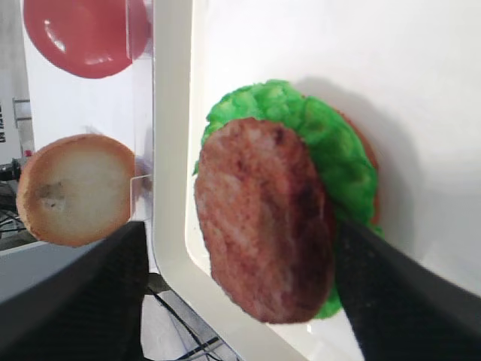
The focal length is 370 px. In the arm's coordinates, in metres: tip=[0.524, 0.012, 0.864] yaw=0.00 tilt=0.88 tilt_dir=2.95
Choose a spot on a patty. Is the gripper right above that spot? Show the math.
Patty: pixel (259, 192)
Spot straight below the gripper: (275, 231)
Gap right in the picture ≈ -0.009 m
Gap up in the picture ≈ 0.012 m
Picture right, in the arm's axes = (cos(yaw), sin(yaw)) = (cos(0.00), sin(0.00)) = (1.000, 0.000)
Picture up, in the arm's axes = (-sin(yaw), cos(yaw)) = (0.000, 1.000)
Move = gap right × picture right + gap up × picture up = -0.009 × (1.000, 0.000) + 0.012 × (0.000, 1.000) = (-0.009, 0.012) m
New position = tip + move = (0.524, 0.012) + (-0.009, 0.012) = (0.515, 0.024) m
Length of the move = √((-0.009)² + 0.012²) = 0.015 m
Lined up (within 0.02 m)? 0.015 < 0.02, so yes
